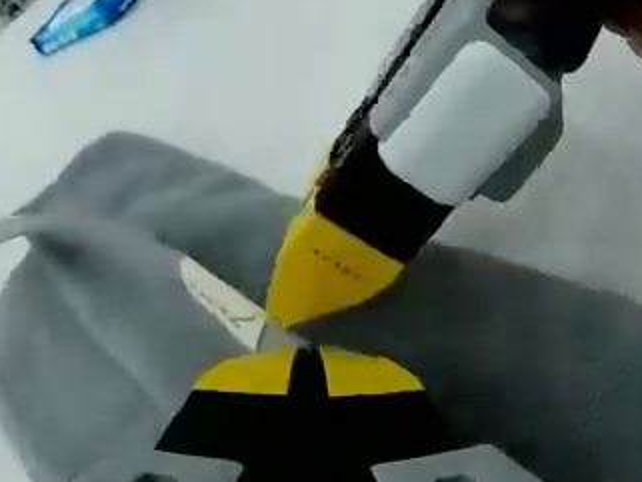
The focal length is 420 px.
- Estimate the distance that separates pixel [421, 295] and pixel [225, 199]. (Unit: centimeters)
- 9.4 cm
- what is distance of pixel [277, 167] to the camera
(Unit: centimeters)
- 21.3 cm
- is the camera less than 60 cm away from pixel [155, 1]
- yes
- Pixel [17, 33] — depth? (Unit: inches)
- 25.2 in
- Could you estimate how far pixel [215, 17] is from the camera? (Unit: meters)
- 0.332 m
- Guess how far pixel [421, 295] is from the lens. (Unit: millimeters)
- 146 mm
